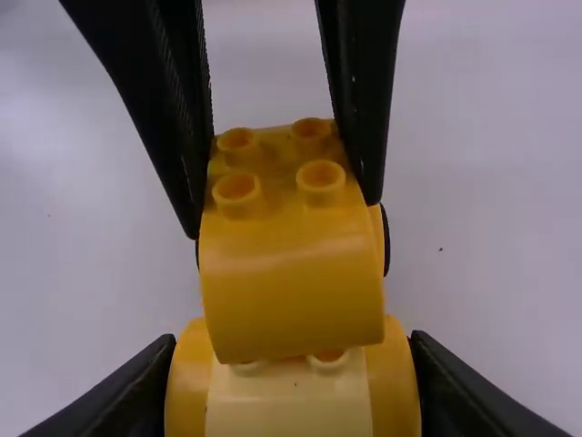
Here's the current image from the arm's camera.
Operator: Sideways and up-down adjustment to point the claw at the curved block @ column 291, row 291? Reply in plain English.
Robot: 0.001 m left and 0.033 m up should do it.
